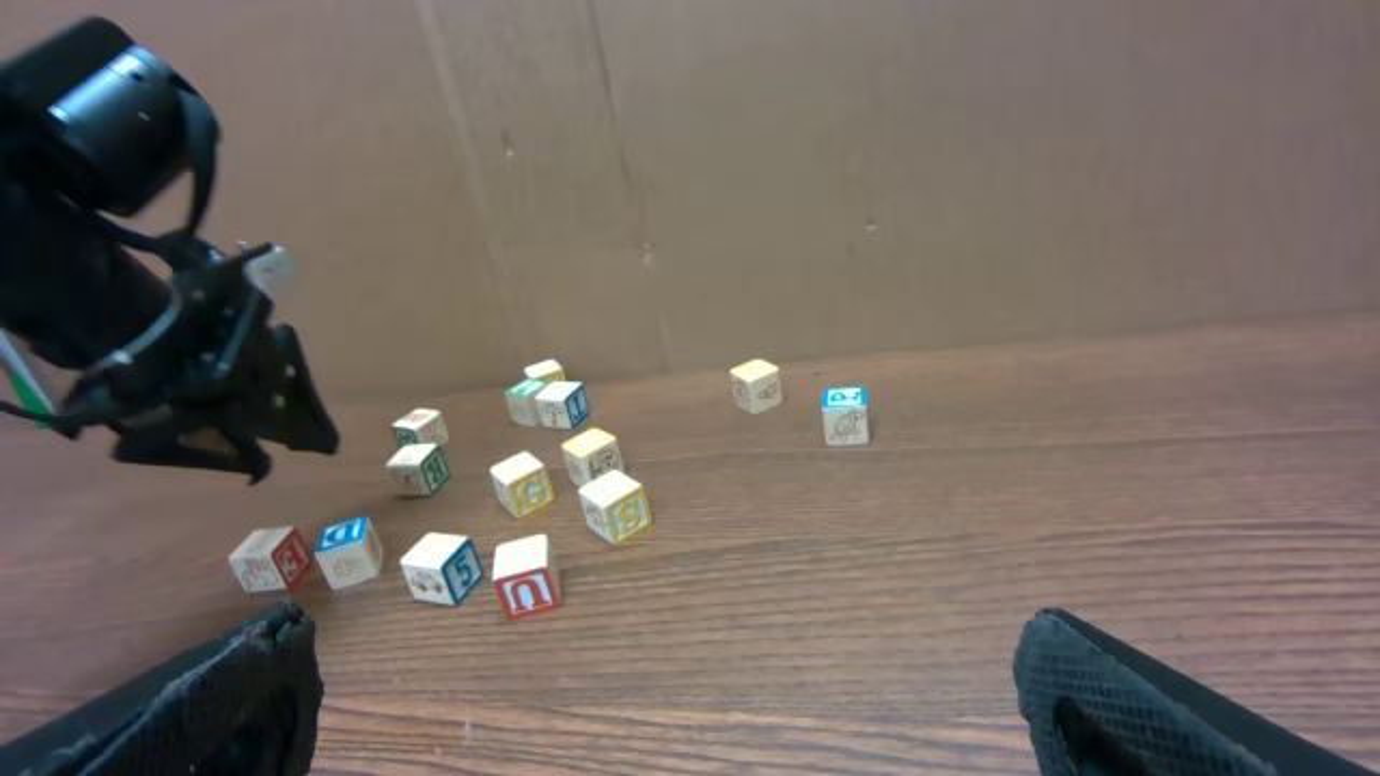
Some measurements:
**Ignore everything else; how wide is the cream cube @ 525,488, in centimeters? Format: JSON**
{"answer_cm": 3.6}

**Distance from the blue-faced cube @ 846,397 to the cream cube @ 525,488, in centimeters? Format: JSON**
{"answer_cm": 22.8}

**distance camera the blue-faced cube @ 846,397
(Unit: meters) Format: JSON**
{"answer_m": 0.482}

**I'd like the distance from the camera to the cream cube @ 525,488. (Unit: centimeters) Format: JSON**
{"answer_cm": 47.6}

